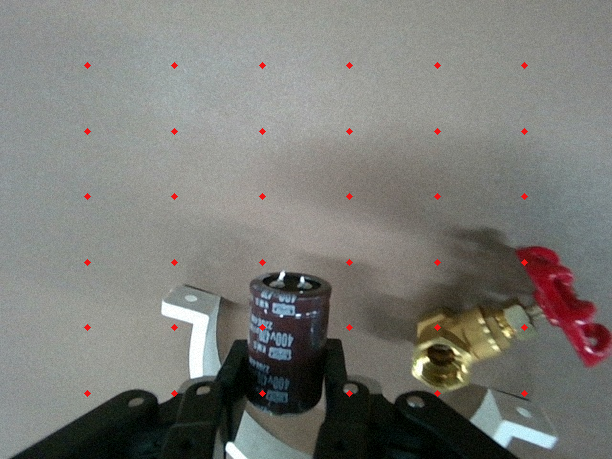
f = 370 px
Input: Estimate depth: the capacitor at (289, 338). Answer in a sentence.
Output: The camera is separated from the capacitor at (289, 338) by 12.7 centimeters.
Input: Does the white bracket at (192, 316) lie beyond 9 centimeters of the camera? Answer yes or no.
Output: yes
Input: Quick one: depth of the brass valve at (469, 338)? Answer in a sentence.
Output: In camera coordinates, the brass valve at (469, 338) has a depth of 16.0 centimeters.
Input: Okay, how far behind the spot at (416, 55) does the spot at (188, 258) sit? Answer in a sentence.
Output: The offset in depth of the spot at (188, 258) relative to the spot at (416, 55) is 4.0 centimeters.
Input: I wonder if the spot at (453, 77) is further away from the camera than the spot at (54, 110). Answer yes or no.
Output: no
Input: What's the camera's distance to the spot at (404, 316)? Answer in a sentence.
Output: Measured from the camera, the spot at (404, 316) is 19.2 centimeters away.
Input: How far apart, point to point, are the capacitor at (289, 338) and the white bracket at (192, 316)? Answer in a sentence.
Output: The distance of the capacitor at (289, 338) from the white bracket at (192, 316) is about 7.7 centimeters.
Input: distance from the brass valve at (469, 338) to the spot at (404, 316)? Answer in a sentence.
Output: The distance from the brass valve at (469, 338) to the spot at (404, 316) is 3.8 centimeters.
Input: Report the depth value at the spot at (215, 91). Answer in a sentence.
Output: From where the picture was taken, the spot at (215, 91) is about 18.1 centimeters away.
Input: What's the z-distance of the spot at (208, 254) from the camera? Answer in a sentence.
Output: From the viewpoint of this photo, the spot at (208, 254) is 20.2 centimeters away.
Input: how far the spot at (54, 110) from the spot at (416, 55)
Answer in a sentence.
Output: The straight-line distance between the spot at (54, 110) and the spot at (416, 55) is 18.7 centimeters.
